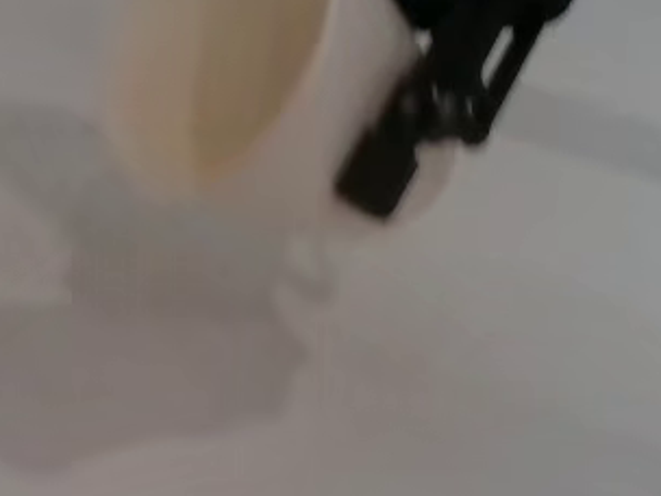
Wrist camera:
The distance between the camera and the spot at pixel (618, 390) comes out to 45 centimetres.
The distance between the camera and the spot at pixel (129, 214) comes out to 46 centimetres.
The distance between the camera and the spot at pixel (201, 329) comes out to 42 centimetres.
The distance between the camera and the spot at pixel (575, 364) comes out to 45 centimetres.
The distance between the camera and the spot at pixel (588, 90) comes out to 65 centimetres.
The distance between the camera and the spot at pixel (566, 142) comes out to 60 centimetres.
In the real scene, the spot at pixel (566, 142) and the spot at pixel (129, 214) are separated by 22 centimetres, point to point.
